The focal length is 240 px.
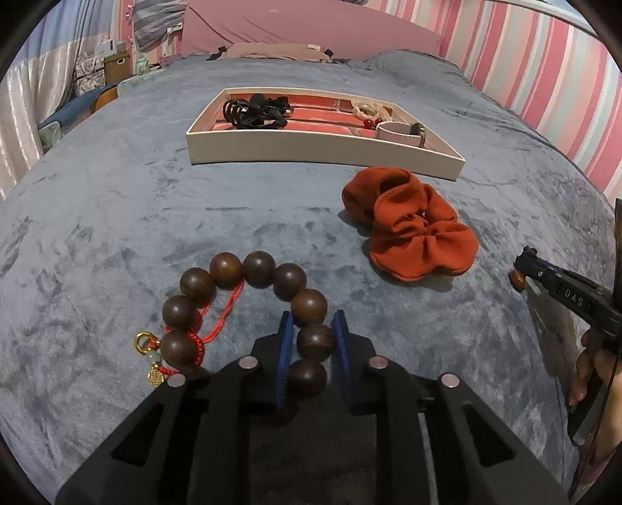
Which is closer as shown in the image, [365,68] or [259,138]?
[259,138]

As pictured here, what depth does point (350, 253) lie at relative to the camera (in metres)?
0.160

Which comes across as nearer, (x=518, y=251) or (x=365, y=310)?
(x=365, y=310)

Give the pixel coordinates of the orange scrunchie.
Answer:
[408,229]

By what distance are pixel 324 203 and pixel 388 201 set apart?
0.227ft

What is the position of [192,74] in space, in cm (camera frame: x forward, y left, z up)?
(59.1, 42.6, 64.2)

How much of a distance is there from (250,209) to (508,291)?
0.235m

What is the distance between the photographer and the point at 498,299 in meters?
0.153

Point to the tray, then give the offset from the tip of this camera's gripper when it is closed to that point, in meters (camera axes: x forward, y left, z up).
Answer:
(322, 150), offset (0.093, -0.011, 0.140)

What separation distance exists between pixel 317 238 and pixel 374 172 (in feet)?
0.195

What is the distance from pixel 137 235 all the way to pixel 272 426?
0.156 m

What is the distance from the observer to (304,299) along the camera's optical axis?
0.391 ft

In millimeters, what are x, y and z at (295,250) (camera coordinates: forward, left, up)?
(156, 11, 3)

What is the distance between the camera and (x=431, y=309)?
0.138m

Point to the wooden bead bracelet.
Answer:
(248, 307)

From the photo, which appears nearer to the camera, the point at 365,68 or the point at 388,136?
the point at 388,136

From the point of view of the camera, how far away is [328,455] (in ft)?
0.268

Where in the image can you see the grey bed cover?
(116, 218)

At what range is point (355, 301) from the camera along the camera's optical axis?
13.7 cm

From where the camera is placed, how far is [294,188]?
0.199 metres

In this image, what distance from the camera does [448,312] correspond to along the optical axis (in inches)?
5.40
